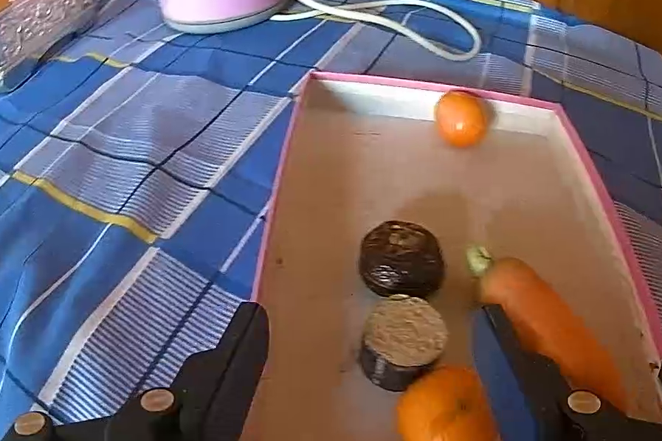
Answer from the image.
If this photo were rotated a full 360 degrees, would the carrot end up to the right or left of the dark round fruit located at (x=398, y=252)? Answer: right
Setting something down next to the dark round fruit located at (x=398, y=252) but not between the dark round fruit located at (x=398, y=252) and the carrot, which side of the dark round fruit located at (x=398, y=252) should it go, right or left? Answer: left
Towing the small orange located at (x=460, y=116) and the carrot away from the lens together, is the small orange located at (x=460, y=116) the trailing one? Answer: no
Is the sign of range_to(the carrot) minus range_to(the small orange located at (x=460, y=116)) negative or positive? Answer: negative
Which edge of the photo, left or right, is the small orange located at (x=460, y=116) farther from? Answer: left
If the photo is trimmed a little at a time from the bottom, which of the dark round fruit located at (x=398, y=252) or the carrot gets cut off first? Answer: the carrot
